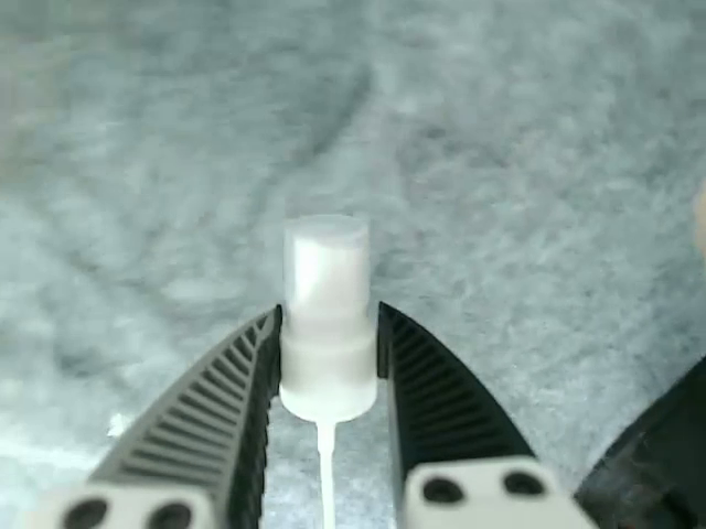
In three-dimensional space, how far apart are the spot at (159, 18) and the spot at (455, 367)?
(A) 4.6 inches (B) 0.9 inches (C) 1.6 inches (D) 2.7 inches
(A) 4.6 inches
In three-dimensional space, how far apart are the spot at (91, 490) and the spot at (106, 169)?
(A) 4.3 inches (B) 2.4 inches
(A) 4.3 inches
In three-dimensional space, how far apart are the spot at (158, 76) and the spot at (588, 271)?
(A) 5.9 inches (B) 11.7 inches
(A) 5.9 inches
